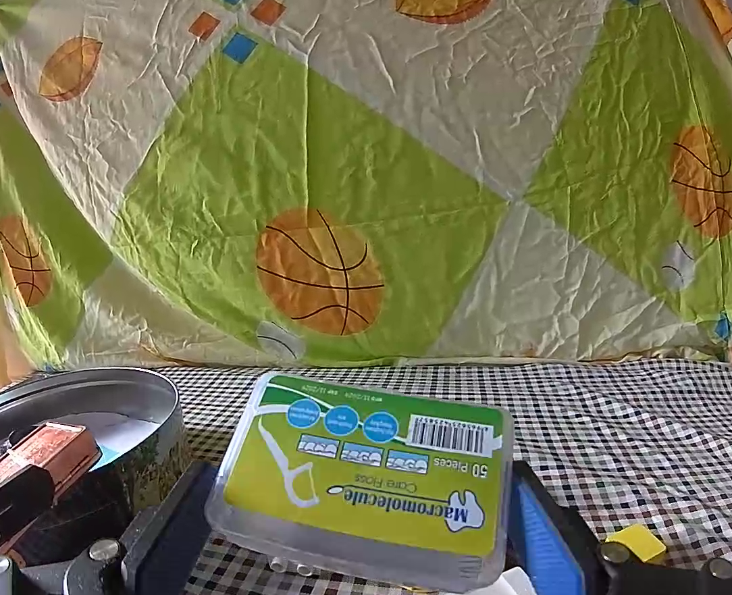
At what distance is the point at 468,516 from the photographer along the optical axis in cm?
8.7

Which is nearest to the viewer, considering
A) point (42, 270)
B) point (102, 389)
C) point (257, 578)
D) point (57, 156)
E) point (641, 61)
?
point (257, 578)

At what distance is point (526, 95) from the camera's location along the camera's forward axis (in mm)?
439

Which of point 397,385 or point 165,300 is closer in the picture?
point 397,385

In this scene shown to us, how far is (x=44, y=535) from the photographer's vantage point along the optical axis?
0.492 feet

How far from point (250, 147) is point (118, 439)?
1.185 feet

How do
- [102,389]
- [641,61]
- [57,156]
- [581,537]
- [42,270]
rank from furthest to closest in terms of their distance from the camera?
[42,270]
[57,156]
[641,61]
[102,389]
[581,537]

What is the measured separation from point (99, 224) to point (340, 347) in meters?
0.397

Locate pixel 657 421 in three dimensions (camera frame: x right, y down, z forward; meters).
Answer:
(0.289, 0.111, 0.322)

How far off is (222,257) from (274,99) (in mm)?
209

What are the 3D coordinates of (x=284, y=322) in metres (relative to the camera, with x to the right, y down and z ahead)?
(-0.103, 0.031, 0.521)

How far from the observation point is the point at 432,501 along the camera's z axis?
91 mm

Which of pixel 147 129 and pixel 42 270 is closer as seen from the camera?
pixel 147 129

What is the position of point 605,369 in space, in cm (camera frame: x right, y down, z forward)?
(30.2, 8.1, 45.5)

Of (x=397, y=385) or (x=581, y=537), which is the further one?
(x=397, y=385)

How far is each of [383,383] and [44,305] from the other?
1.817 feet

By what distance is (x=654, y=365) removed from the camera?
43.9cm

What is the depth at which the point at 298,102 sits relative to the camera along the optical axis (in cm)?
46.0

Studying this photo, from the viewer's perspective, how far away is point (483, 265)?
1.578ft

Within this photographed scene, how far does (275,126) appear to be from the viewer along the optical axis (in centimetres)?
46.6

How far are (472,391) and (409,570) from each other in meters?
0.376

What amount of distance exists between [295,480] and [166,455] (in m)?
0.200

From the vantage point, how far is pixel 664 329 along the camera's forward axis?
46.1cm
